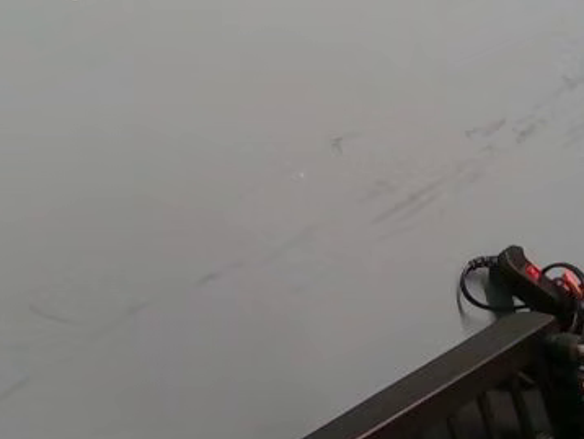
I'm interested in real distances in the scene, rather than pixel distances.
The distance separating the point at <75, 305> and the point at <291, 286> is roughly 14.2 cm.
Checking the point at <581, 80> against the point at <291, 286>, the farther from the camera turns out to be the point at <581, 80>.
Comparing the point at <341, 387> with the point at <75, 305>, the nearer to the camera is the point at <75, 305>.
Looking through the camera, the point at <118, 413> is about 39.7 cm away.
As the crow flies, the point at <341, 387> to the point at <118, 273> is 18.4 cm.
